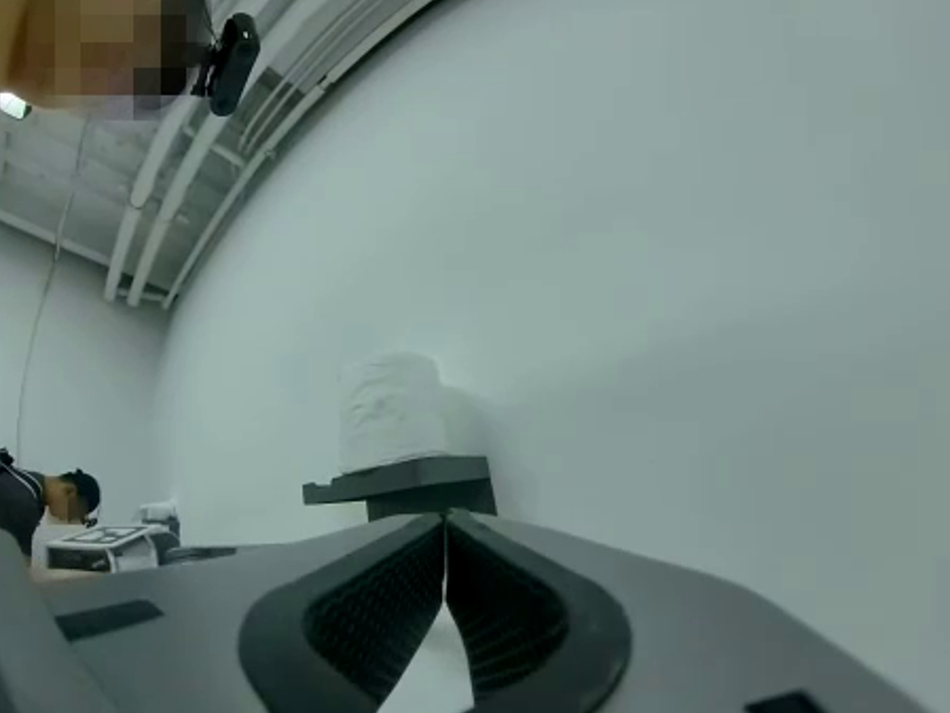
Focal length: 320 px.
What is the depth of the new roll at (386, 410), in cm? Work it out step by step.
True size ≈ 9.5 cm
Opposite edges: (341, 418), (445, 400)
Size in pixels = sqrt((445 - 341)^2 + (418 - 400)^2) = 106 px
Distance from the camera = focal length * true size / size in pixels = 320 * 9.5 / 106 = 28.7 cm
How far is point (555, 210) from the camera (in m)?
0.337
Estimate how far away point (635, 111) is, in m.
0.309
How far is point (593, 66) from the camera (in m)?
0.371
